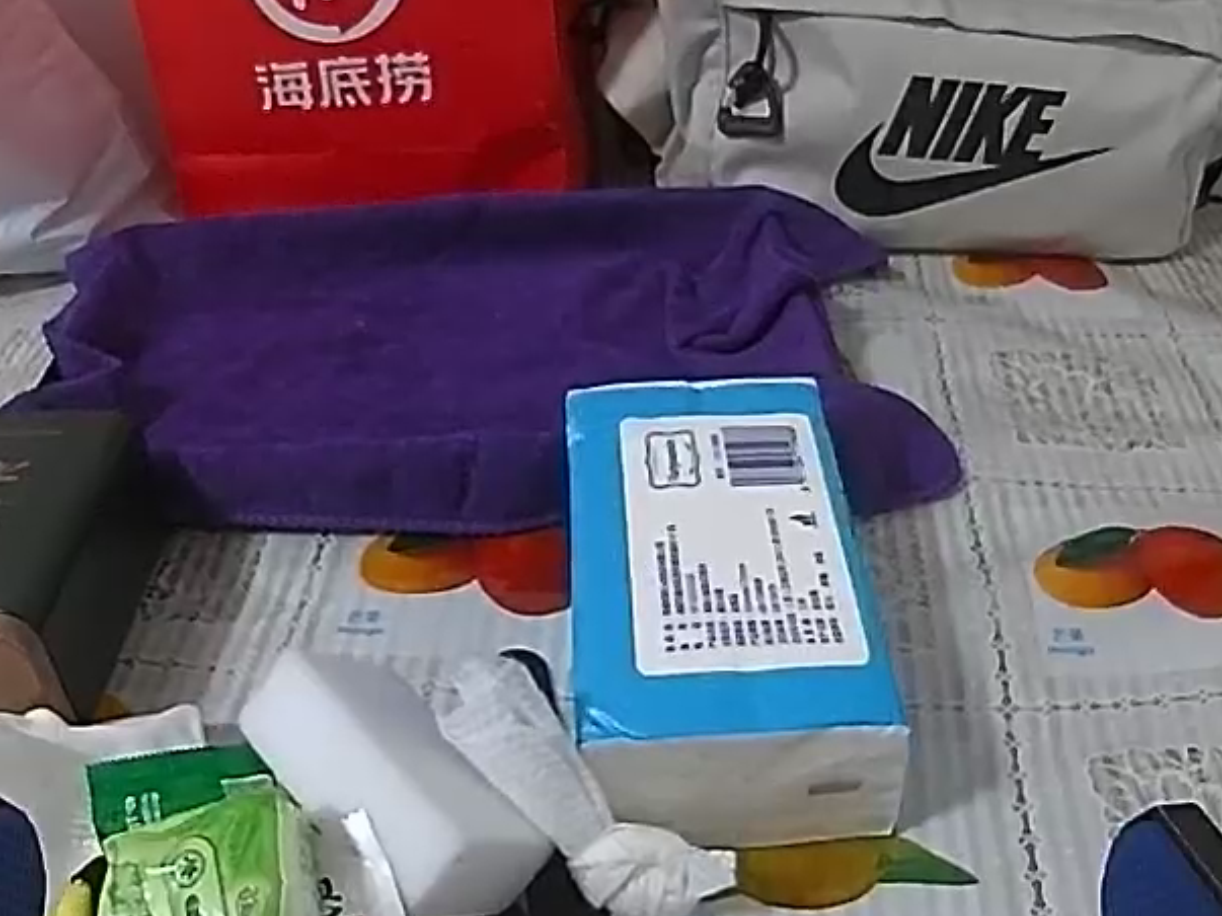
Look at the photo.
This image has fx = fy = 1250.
> Should someone behind the camera, looking the same way, grab the purple towel at [363, 363] with their left or right hand to avoid reaching across their body?
left
> If an opening were sized for the blue tissue pack but the grey Nike bag at [959, 71] needed to pass through, would it be too wide or too narrow?
too narrow
> If the camera can't move and both are equally far away, which of the grey Nike bag at [959, 71] or the blue tissue pack would need a more telephoto setting to fill the picture?
the blue tissue pack
